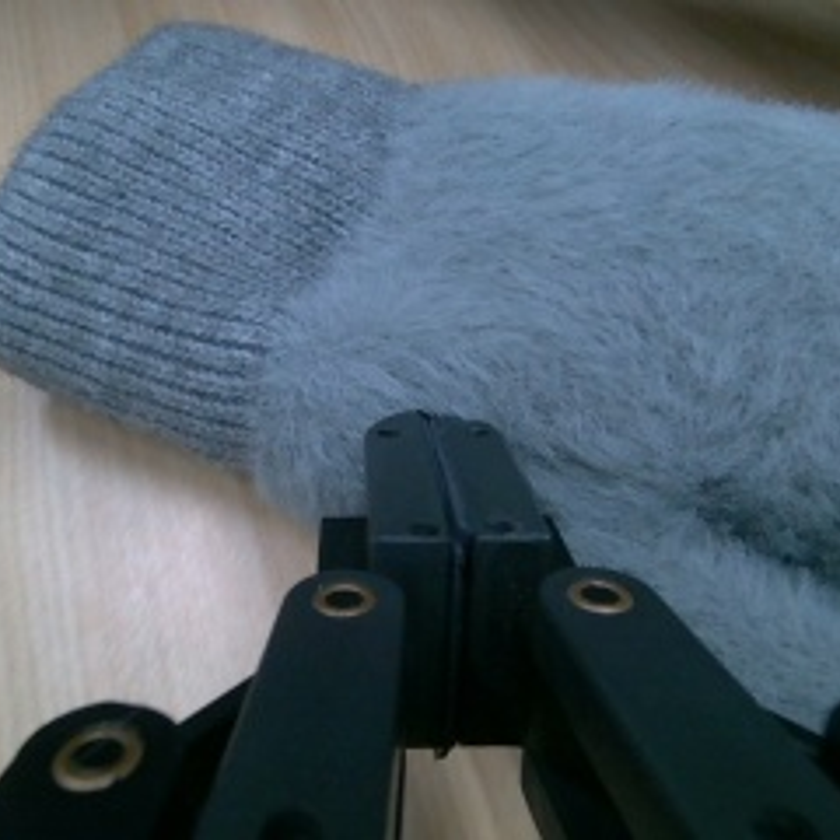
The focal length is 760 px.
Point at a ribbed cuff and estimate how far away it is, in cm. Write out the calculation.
Pixel: (187, 190)
Opposite edges: (28, 140), (311, 278)
Size in pixels = sqrt((311 - 28)^2 + (278 - 140)^2) = 315 px
True size: about 5.1 cm
Distance = focal length * true size / size in pixels = 760 * 5.1 / 315 = 12.3 cm
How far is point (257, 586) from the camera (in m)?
0.116
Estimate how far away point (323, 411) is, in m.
0.102
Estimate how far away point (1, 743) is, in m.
0.114
